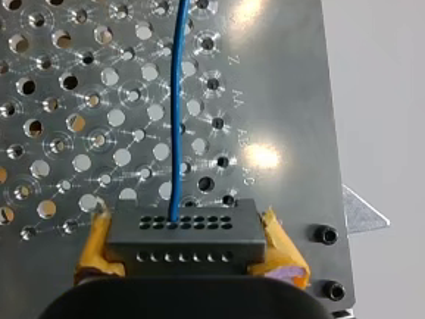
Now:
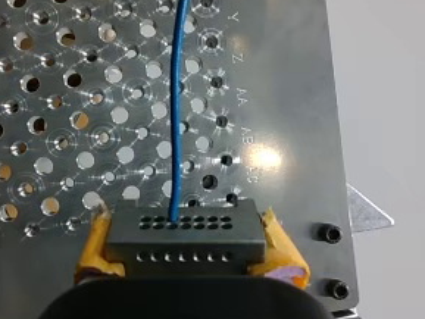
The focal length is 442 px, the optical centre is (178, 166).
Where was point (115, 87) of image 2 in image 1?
[111, 89]
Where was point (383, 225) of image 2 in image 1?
[378, 226]
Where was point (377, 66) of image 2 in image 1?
[373, 67]
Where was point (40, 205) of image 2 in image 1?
[36, 208]
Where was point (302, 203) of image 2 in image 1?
[298, 205]
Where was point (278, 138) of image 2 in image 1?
[275, 140]
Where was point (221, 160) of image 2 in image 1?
[217, 162]
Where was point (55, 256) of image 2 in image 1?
[52, 259]
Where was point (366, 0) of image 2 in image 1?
[363, 1]
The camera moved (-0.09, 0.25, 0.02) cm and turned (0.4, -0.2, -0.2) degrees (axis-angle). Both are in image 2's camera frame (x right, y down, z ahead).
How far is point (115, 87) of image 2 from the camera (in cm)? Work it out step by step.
In image 1: (111, 89)
Lens distortion: small
With the camera's turn undone = (111, 89) rotated by (-0.4, 0.2, 0.2) degrees = (113, 92)
Shift in y = 92 − 87 = 5 px, too small to triangulate
Estimated depth ≈ 21.7 cm
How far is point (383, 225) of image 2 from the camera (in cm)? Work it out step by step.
In image 1: (378, 226)
Lens distortion: small
With the camera's turn undone = (378, 226) rotated by (-0.4, 0.2, 0.2) degrees = (380, 230)
Shift in y = 230 − 225 = 5 px, too small to triangulate
Estimated depth ≈ 25.6 cm
